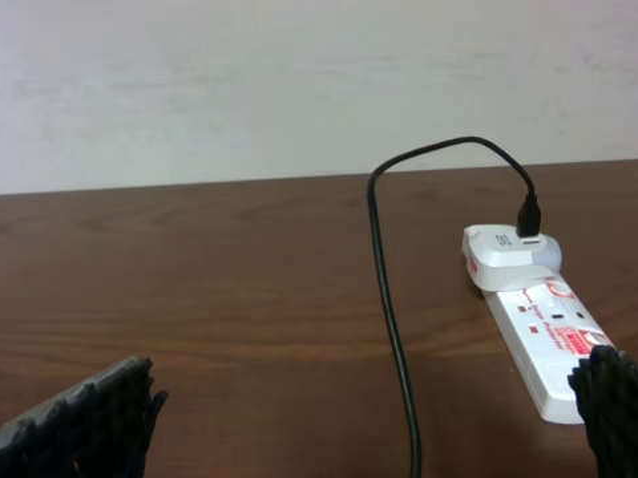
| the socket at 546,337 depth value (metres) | 0.287 |
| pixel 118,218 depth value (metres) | 0.566 |
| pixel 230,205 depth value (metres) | 0.569 |
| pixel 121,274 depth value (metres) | 0.454 |
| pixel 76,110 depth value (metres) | 0.592 |
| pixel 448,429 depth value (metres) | 0.265 |
